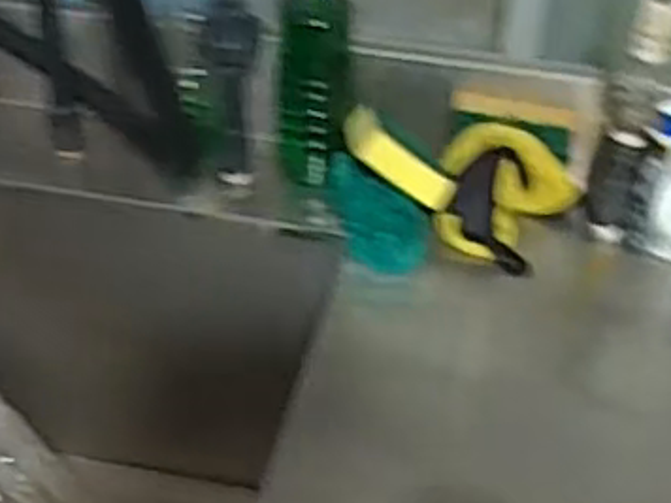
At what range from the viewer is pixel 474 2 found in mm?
1017

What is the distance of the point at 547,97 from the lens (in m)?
0.939

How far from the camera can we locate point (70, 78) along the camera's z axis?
3.062 ft

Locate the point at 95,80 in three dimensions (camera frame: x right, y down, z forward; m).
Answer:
(-0.200, -0.142, 0.936)

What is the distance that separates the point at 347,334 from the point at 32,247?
42.2cm

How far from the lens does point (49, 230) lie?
1.138 meters

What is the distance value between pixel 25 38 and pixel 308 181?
26.0 cm

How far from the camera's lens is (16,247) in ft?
3.747

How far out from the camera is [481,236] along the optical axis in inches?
34.57

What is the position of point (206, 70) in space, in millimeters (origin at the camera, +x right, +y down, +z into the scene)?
(-107, -149, 931)

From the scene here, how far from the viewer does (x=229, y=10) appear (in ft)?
2.847

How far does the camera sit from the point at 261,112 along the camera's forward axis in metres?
0.975

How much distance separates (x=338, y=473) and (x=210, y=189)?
347 millimetres

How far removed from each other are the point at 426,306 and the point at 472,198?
0.093 meters

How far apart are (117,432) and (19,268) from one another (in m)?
0.201

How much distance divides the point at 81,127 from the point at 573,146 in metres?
0.425

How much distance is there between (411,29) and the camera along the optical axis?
101.8cm

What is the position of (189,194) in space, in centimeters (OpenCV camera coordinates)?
(-12.9, -4.9, 98.7)
